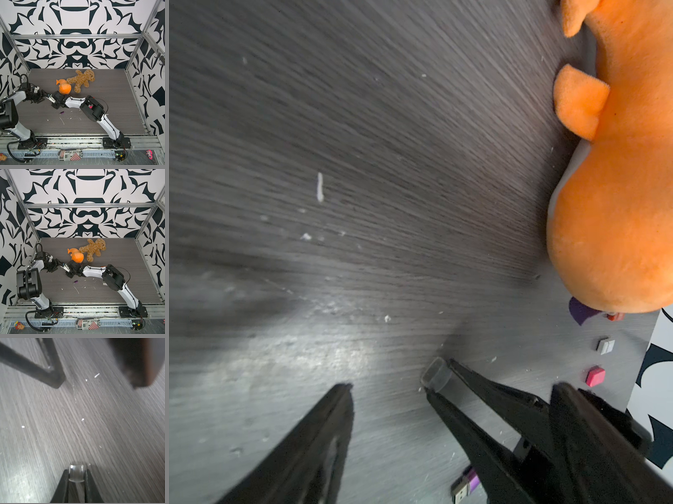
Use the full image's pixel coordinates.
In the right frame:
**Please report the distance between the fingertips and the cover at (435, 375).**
Estimated at 8.3 cm.

